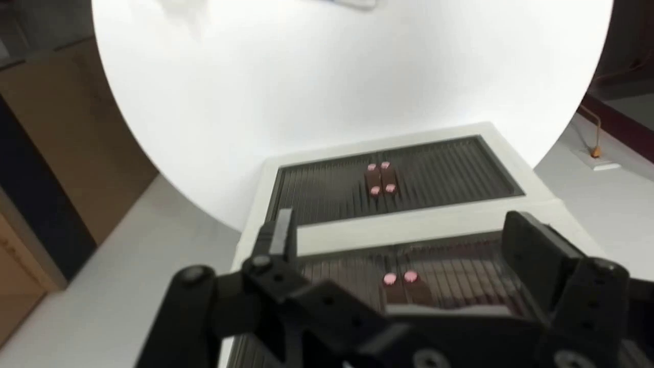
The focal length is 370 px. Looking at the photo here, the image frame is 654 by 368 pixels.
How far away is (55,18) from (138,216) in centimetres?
89.0

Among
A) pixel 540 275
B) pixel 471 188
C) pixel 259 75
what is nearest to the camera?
pixel 540 275

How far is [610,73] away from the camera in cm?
133.3

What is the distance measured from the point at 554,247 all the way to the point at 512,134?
2.192 ft

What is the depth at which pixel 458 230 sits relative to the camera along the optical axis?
0.494 m

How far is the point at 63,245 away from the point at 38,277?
0.343ft

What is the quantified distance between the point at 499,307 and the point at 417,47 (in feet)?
1.463

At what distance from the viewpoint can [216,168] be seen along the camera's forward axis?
0.793 meters

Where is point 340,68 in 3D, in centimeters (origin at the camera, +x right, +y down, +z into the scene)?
(2.3, -20.8, 67.2)

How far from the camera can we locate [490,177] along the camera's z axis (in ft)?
1.898

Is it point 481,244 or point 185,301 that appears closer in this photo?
point 185,301

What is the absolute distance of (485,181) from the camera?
57.3 cm

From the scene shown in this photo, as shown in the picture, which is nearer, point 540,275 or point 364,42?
point 540,275

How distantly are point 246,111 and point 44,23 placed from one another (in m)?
1.343

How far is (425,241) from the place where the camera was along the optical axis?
491 millimetres

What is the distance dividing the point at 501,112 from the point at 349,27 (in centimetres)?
32.3

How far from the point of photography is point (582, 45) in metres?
0.631

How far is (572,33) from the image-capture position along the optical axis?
0.623 metres

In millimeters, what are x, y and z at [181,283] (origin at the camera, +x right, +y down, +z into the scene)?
(-41, 28, 104)

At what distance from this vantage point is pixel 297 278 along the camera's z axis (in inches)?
4.21

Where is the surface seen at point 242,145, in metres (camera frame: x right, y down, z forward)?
(-0.173, -0.080, 0.763)

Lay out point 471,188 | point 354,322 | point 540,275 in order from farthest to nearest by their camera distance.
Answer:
point 471,188
point 540,275
point 354,322

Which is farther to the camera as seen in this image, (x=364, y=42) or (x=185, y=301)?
(x=364, y=42)
